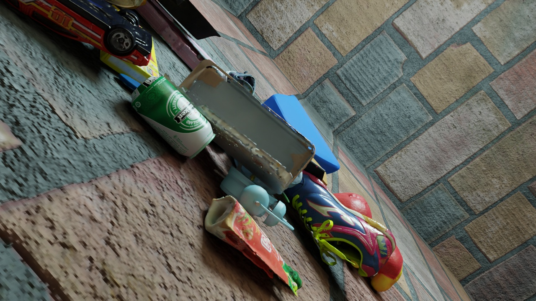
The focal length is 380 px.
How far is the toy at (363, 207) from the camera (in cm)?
78.2
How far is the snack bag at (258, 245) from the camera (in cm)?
43.6
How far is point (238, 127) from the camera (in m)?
0.48
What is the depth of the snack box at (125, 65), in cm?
54.1
